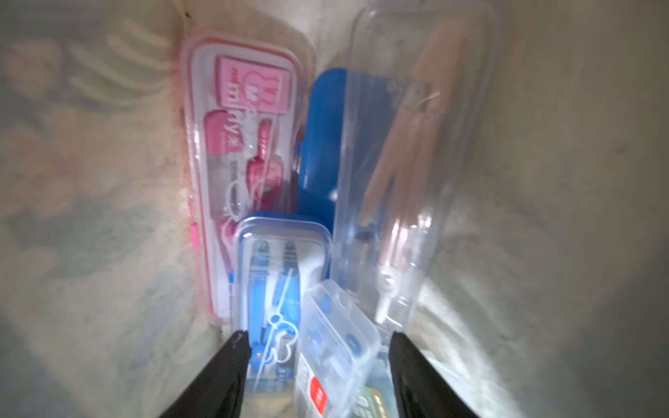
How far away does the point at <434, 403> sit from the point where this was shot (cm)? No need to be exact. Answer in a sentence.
The point at <434, 403> has a depth from the camera of 6 cm.
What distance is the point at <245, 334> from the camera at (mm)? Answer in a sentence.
The point at <245, 334> lies at roughly 90 mm from the camera.
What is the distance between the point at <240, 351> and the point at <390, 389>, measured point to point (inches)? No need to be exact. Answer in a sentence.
The estimated distance from the point at <390, 389> to the point at <240, 351> is 5 in.
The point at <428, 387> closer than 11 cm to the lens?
yes
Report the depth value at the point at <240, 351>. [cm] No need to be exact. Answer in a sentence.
The depth of the point at <240, 351> is 8 cm.
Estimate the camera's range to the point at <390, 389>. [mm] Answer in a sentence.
Along the camera's viewing axis, the point at <390, 389> is 156 mm out.
